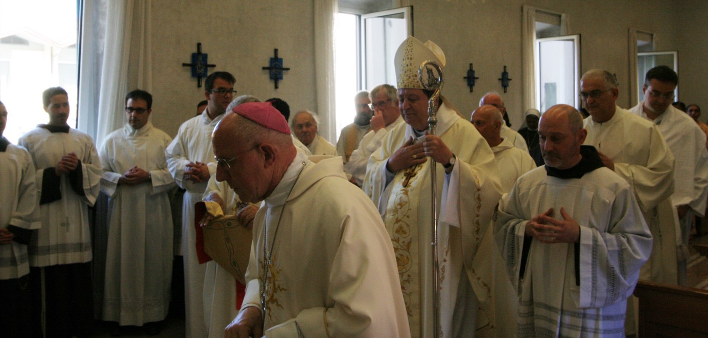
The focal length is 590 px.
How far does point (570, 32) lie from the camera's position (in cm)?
1242

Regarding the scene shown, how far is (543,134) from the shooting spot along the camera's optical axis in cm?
302

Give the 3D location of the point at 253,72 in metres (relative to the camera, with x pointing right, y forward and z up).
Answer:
(-1.25, 7.33, 1.20)

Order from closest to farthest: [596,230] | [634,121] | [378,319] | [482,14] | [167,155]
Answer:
[378,319] < [596,230] < [634,121] < [167,155] < [482,14]

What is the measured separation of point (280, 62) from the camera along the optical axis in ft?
24.7

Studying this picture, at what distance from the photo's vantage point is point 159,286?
5534 millimetres

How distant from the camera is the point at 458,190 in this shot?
3.51 m

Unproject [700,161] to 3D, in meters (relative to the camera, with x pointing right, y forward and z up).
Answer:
(3.09, 5.28, 0.06)

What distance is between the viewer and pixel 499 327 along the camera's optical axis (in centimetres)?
430

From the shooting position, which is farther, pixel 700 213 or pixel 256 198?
pixel 700 213

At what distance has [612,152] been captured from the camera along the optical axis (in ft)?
14.4

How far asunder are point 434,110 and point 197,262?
2728 mm

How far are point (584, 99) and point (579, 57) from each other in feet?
24.3

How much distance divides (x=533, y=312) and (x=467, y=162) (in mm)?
1023

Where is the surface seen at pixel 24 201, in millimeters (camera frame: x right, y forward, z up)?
(-2628, 4682, -261)

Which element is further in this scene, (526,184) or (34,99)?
(34,99)

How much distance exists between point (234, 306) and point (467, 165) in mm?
1843

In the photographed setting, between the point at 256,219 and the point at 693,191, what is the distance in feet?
14.2

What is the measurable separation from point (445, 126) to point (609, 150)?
1.43m

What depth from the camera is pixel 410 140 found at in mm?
3657

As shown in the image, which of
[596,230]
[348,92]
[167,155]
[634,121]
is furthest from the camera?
[348,92]

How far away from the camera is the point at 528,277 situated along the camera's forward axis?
312cm

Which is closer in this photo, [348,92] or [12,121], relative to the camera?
[12,121]
